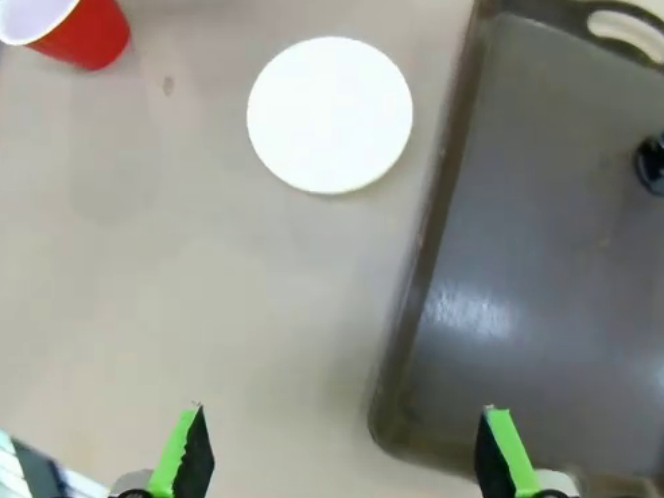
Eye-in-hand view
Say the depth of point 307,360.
36.3 centimetres
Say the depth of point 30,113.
40.8 centimetres
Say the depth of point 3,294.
39.6 centimetres
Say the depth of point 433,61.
37.2 centimetres
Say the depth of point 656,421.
32.7 centimetres
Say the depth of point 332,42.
32.7 centimetres
